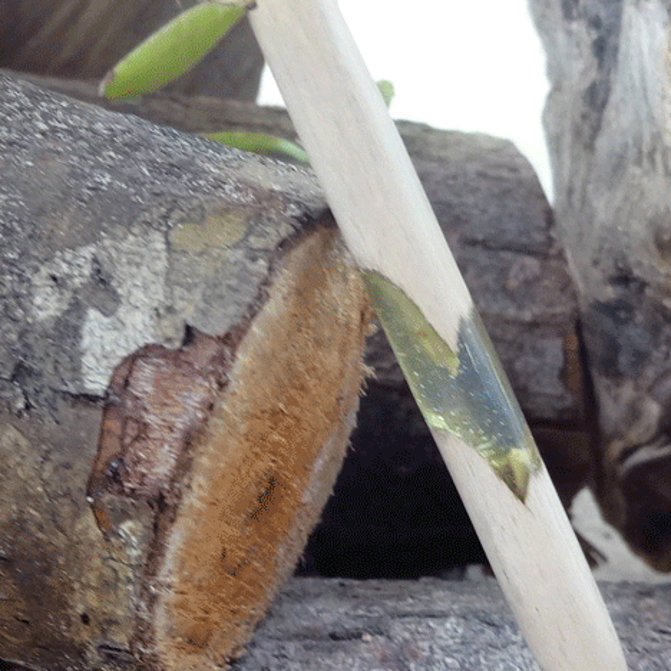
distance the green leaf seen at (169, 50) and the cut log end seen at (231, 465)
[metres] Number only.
0.047
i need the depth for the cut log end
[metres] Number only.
0.118
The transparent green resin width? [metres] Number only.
0.007
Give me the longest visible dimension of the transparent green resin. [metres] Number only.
0.021
